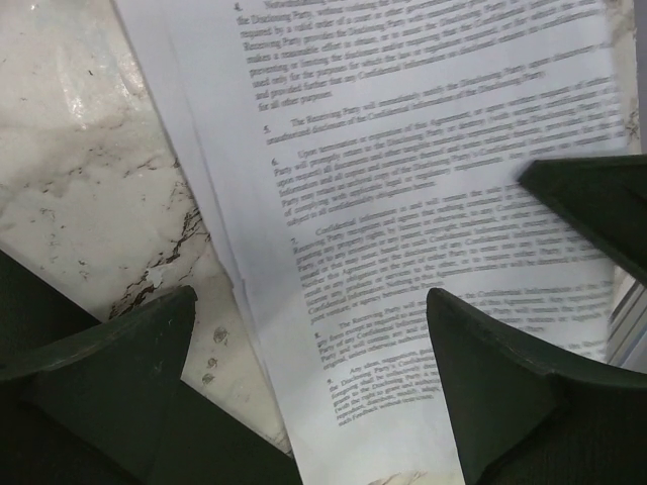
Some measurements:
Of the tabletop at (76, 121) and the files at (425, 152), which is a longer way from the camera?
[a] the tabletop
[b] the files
[b] the files
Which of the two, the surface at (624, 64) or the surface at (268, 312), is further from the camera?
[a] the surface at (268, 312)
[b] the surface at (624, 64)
[b] the surface at (624, 64)
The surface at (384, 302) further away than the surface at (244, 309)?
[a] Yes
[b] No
[a] Yes
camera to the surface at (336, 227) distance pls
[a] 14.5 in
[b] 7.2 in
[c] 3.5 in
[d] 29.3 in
[b] 7.2 in
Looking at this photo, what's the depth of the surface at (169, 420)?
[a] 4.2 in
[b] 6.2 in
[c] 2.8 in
[b] 6.2 in
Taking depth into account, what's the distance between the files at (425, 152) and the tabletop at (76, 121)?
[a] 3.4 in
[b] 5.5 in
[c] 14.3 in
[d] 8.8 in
[b] 5.5 in
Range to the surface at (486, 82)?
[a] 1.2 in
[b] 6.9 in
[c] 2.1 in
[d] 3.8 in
[b] 6.9 in
